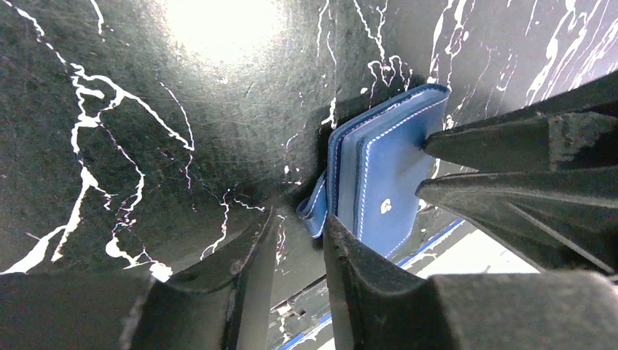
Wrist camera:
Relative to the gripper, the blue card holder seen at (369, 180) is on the right.
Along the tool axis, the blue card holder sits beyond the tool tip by 1.3 cm.
